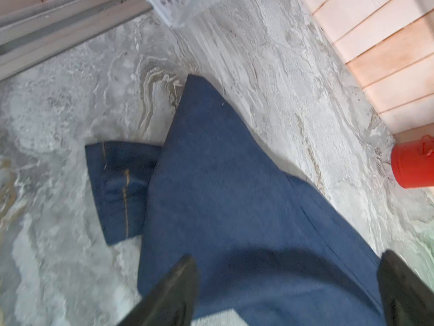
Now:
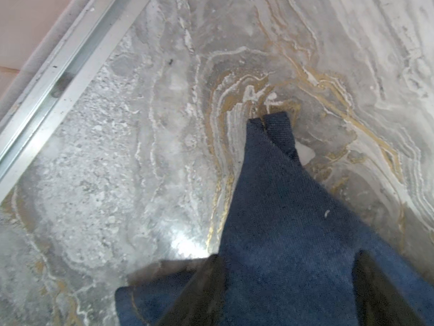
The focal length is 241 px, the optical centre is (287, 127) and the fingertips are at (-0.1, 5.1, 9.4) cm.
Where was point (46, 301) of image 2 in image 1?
out of view
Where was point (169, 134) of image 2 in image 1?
[118, 85]
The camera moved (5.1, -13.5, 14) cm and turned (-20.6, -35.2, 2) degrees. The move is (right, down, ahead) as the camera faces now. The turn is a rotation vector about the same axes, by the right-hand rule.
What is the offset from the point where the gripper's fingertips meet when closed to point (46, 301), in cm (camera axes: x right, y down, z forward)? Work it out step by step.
In image 1: out of view, so can't triangulate
Depth: about 13.0 cm
Right of the camera: about -13.1 cm
Down from the camera: about 8.8 cm
From the fingertips = (right, down, depth) - fingertips = (-13.1, 8.8, 13.0) - (-0.1, 5.1, 9.4) = (-13.0, 3.7, 3.6) cm
Would closing now pinch that exact spot? no
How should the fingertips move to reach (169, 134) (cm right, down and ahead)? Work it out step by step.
In image 1: (118, 85)
Lens distortion: small
Without the rotation = (118, 85) rotated by (20.6, 35.2, -2) degrees = (278, 5)
Shift in y = 5 - 134 = -129 px
Pixels from centre = 5 - 127 = -122 px
Depth = (focal length * move down - pixels from centre * move ahead) / shift = (241 * (-13.5) - (-122) * 14) / (-129) = (-3253.5 - (-1708)) / (-129) = -1545.5 / (-129) = 12.0 cm
Right of the camera = (x - centre x) * depth / focal length = (169 - 287) * 12.0 / 241 = -5.9 cm
Down from the camera = (y - centre y) * depth / focal length = (134 - 127) * 12.0 / 241 = 0.3 cm
From the fingertips = (right, down, depth) - fingertips = (-5.9, 0.3, 12.0) - (-0.1, 5.1, 9.4) = (-5.8, -4.8, 2.6) cm
Would closing now pinch that exact spot? no
